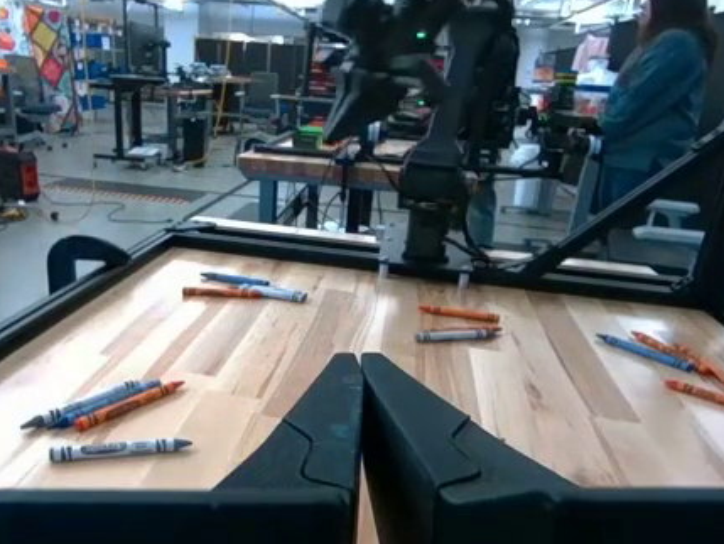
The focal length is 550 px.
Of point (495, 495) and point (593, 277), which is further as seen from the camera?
point (593, 277)

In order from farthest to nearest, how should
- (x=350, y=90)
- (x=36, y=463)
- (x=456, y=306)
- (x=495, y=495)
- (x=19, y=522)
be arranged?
(x=456, y=306) → (x=350, y=90) → (x=36, y=463) → (x=495, y=495) → (x=19, y=522)

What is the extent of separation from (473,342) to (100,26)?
5176 millimetres

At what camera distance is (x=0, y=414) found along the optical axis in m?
0.376

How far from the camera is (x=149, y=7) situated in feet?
15.151

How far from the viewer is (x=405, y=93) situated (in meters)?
0.556

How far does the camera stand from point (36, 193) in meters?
4.390

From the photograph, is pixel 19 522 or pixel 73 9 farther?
pixel 73 9

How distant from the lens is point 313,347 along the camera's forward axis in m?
0.536

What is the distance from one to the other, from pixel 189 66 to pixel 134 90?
55.5 centimetres

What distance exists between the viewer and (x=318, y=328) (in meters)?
0.576

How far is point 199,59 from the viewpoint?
490.4 cm

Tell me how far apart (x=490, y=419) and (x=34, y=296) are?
9.471 ft

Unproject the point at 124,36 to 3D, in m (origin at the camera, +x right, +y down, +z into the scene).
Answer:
(-2.064, -2.041, 4.596)

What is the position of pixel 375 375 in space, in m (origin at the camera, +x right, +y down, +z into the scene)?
(0.002, 0.018, 0.093)

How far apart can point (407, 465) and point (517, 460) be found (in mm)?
14

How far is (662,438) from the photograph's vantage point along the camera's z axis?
0.450 m

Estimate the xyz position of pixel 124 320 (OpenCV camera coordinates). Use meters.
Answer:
(-0.248, 0.050, 0.548)

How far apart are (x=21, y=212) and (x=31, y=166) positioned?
1.648ft

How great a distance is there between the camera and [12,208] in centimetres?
409.4

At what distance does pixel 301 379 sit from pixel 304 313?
0.143 m

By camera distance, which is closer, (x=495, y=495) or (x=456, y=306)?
(x=495, y=495)

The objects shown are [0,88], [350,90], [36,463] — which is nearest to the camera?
[36,463]
